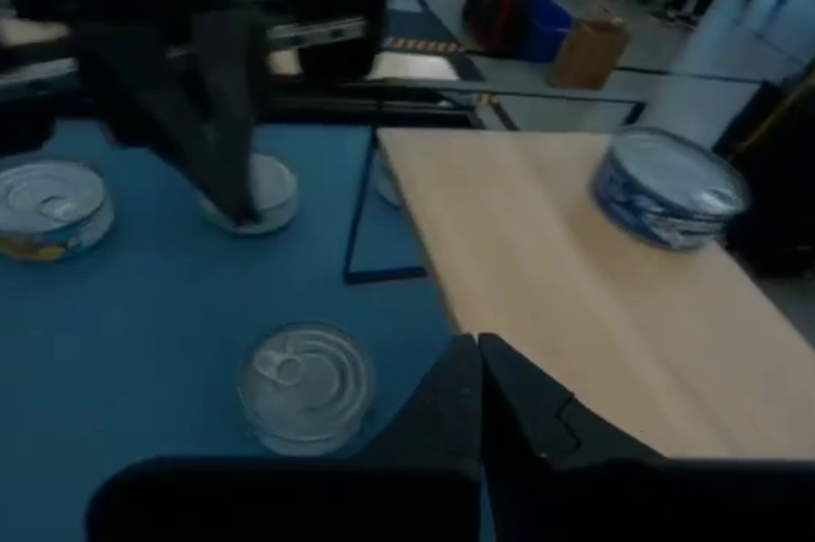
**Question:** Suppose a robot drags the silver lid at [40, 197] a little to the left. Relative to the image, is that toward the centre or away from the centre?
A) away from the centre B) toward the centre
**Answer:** A)

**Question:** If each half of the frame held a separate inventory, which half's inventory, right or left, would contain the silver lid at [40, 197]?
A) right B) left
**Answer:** B)

